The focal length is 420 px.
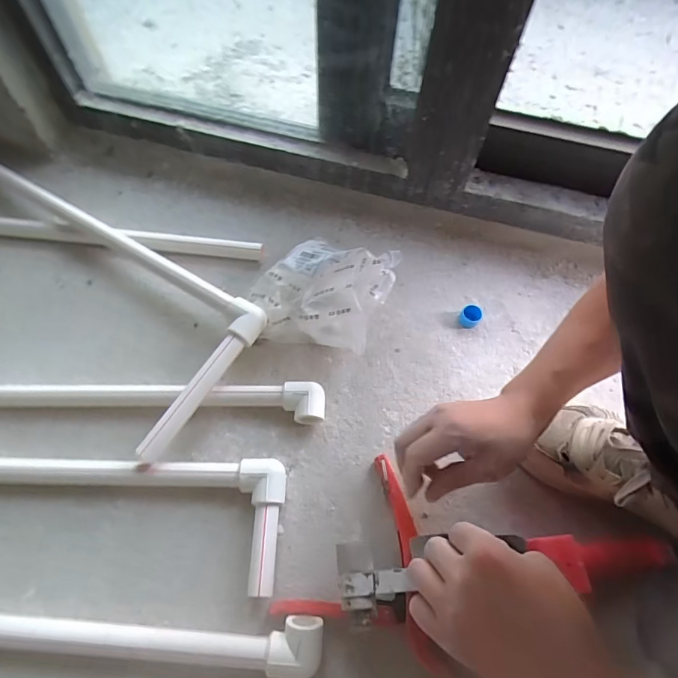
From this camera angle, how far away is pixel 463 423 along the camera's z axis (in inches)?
15.25

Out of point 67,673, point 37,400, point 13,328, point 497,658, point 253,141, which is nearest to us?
point 497,658

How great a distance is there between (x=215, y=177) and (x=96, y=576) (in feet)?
1.938

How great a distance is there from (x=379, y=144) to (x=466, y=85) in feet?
0.509

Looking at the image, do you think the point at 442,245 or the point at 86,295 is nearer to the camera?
the point at 86,295

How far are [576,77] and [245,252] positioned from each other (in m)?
0.485

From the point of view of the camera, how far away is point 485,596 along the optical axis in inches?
11.12

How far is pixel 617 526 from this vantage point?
46.1 cm

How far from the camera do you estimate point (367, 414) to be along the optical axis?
1.776 ft

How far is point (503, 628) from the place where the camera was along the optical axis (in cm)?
26.8

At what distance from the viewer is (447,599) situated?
304mm

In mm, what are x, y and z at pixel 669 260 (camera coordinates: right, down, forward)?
(139, -33, 179)

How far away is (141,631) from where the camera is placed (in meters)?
0.412

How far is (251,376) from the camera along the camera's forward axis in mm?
559

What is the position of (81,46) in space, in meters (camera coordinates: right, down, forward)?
(-0.416, -0.474, 0.687)

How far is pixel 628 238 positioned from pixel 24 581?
60.9 centimetres

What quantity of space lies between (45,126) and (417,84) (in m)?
0.606

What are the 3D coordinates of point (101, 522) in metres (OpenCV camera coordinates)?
(-0.267, 0.206, 0.476)

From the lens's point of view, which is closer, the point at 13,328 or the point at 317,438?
the point at 317,438

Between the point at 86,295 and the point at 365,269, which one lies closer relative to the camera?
the point at 365,269

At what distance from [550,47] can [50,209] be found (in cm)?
71.4

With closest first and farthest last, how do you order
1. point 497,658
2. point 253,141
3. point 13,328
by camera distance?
1. point 497,658
2. point 13,328
3. point 253,141

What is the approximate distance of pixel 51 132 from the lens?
71.4 cm
